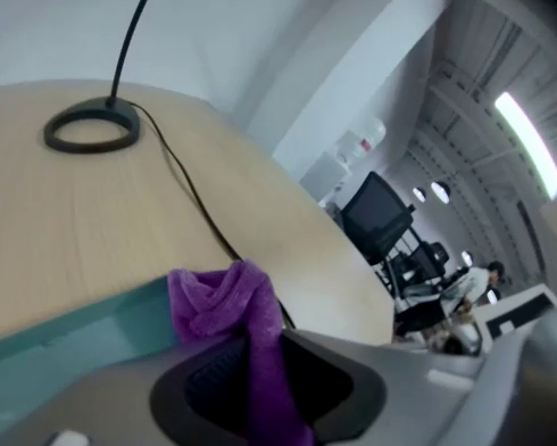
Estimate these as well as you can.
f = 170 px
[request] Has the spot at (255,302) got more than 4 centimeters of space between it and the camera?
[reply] Yes.
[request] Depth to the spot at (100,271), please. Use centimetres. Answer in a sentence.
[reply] Its depth is about 7.6 centimeters.
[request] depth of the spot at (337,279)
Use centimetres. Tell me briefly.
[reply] 26.1 centimeters from the camera.
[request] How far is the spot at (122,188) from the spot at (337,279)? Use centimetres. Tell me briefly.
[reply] Somewhere around 31.0 centimeters.
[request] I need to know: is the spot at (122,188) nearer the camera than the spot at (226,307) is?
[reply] No.
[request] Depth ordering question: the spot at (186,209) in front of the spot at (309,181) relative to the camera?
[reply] Yes.
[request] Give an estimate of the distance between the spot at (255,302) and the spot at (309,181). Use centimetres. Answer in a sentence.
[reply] I'd say 140.8 centimeters.
